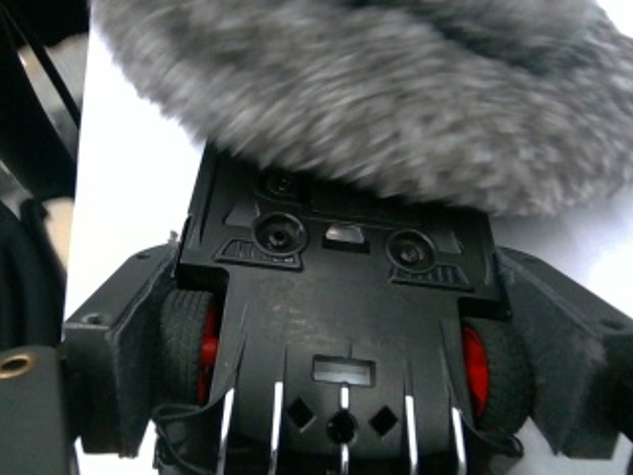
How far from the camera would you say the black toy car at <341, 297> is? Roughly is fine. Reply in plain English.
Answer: Depth: 76 millimetres.
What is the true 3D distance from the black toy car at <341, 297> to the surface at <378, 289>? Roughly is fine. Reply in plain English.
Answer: About 7 millimetres, straight-line.
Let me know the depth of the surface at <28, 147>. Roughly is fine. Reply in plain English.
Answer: Depth: 395 millimetres.
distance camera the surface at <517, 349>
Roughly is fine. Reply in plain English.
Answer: The depth is 76 millimetres.
